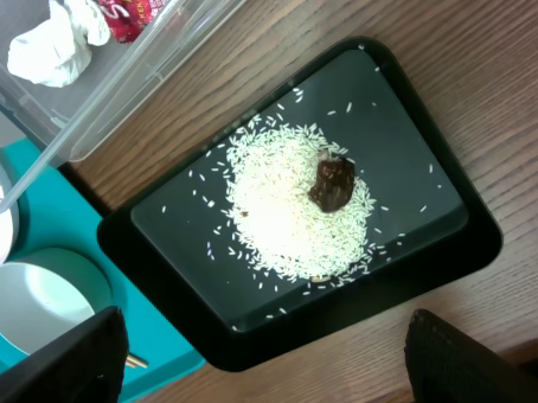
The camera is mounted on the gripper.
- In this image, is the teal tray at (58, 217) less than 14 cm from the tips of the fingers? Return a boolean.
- false
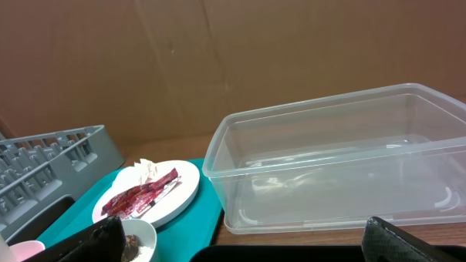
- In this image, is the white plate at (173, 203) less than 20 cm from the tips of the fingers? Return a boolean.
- false
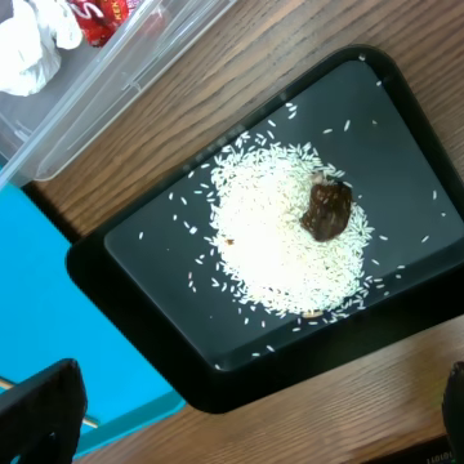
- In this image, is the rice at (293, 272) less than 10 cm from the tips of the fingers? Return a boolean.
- false
